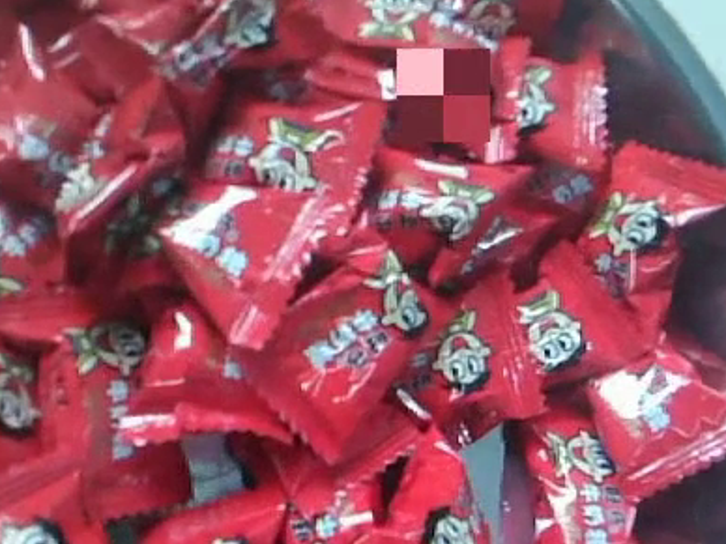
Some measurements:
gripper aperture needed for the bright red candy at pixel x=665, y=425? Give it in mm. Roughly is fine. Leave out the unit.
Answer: 24
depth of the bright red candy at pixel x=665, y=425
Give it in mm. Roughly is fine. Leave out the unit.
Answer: 183
